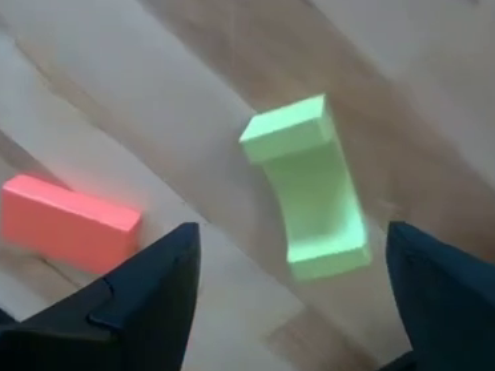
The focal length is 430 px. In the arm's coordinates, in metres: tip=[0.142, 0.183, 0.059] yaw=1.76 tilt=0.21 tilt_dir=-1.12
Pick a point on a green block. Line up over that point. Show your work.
Green block: pixel (306, 185)
Spot straight below the gripper: (315, 164)
Error right in the picture: about -0.003 m
Error up in the picture: about -0.010 m
Picture right, in the arm's axes = (cos(yaw), sin(yaw)) = (cos(1.76), sin(1.76)) = (-0.188, 0.982)
Picture up, in the arm's axes = (-sin(yaw), cos(yaw)) = (-0.982, -0.188)
Move = error right * picture right + error up * picture up = -0.003 * (-0.188, 0.982) + (-0.010) * (-0.982, -0.188) = (0.010, -0.001) m
New position = tip + move = (0.142, 0.183) + (0.010, -0.001) = (0.152, 0.182) m
Length of the move = sqrt(0.010^2 + (-0.001)^2) = 0.010 m
Lined up before moving (within 0.02 m)? 0.010 < 0.02, so yes
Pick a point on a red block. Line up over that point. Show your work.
Red block: pixel (68, 221)
Spot straight below the gripper: (315, 164)
Error right in the picture: about -0.107 m
Error up in the picture: about -0.038 m
Picture right, in the arm's axes = (cos(yaw), sin(yaw)) = (cos(1.76), sin(1.76)) = (-0.188, 0.982)
Picture up, in the arm's axes = (-sin(yaw), cos(yaw)) = (-0.982, -0.188)
Move = error right * picture right + error up * picture up = -0.107 * (-0.188, 0.982) + (-0.038) * (-0.982, -0.188) = (0.057, -0.098) m
New position = tip + move = (0.142, 0.183) + (0.057, -0.098) = (0.199, 0.085) m
Length of the move = sqrt(0.057^2 + (-0.098)^2) = 0.113 m
Lined up before moving (within 0.02 m)? 0.113 >= 0.02, so no
